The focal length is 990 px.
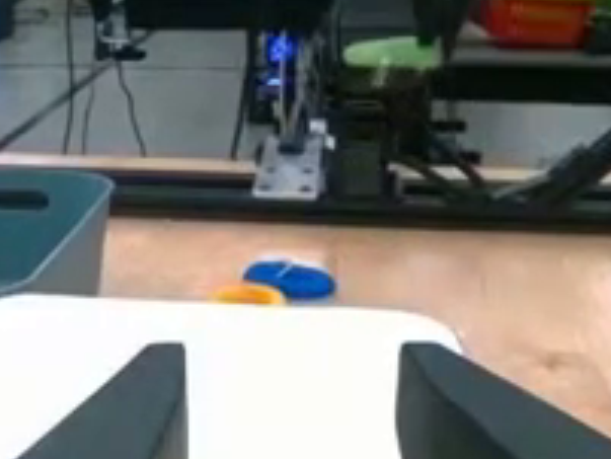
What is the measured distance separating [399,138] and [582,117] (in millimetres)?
428

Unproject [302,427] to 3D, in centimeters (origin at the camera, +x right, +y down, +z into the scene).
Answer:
(-0.3, 8.4, 42.3)

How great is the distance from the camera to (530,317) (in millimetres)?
612

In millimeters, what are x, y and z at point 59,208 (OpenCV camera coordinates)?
(-153, -13, 597)

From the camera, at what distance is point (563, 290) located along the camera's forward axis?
65.6 cm

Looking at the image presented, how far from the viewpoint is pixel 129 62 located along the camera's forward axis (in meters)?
1.366

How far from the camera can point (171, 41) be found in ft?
4.429

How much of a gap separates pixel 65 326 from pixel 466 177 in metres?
0.460

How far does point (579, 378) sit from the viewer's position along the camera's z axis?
0.540 metres

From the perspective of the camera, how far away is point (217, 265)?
67.7 cm

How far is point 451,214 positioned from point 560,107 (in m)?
0.461

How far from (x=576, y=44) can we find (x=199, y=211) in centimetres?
57.9

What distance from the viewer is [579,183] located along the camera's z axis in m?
0.777

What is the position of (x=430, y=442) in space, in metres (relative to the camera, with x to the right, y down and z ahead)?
(0.011, 0.020, 0.095)

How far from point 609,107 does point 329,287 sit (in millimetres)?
648

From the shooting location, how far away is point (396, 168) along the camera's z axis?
2.617ft

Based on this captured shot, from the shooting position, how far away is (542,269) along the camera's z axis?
0.690m

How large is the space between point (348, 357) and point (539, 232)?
0.390 metres
